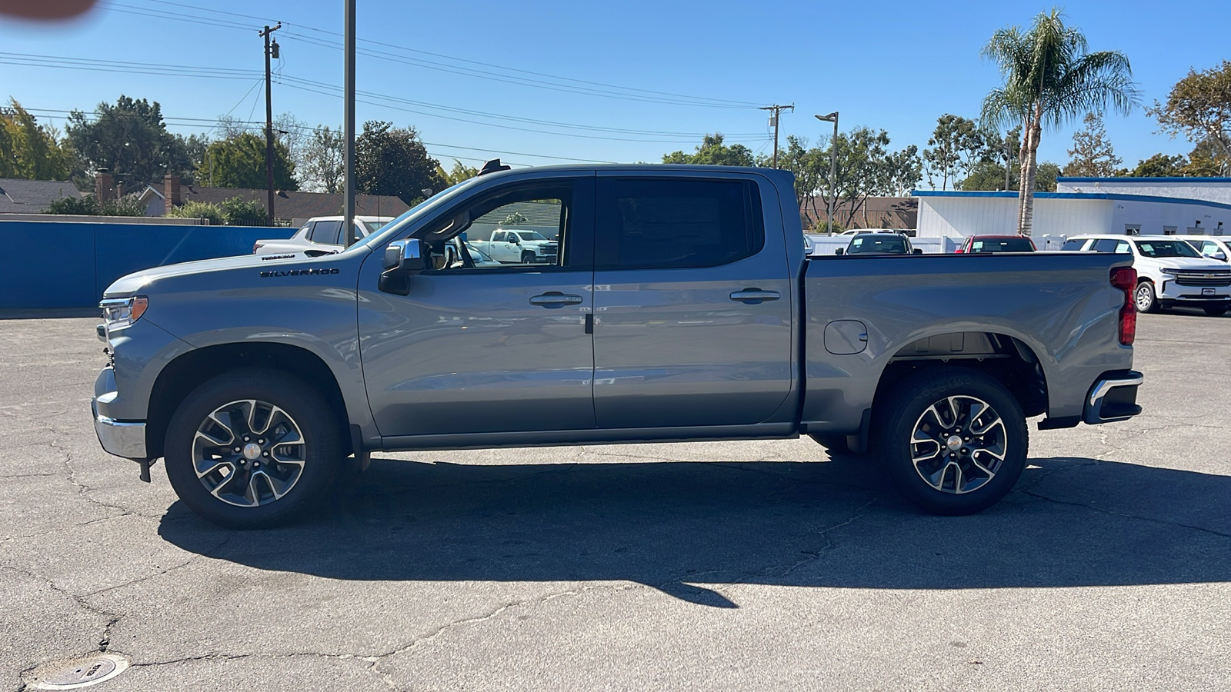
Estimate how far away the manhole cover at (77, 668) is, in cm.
365.8
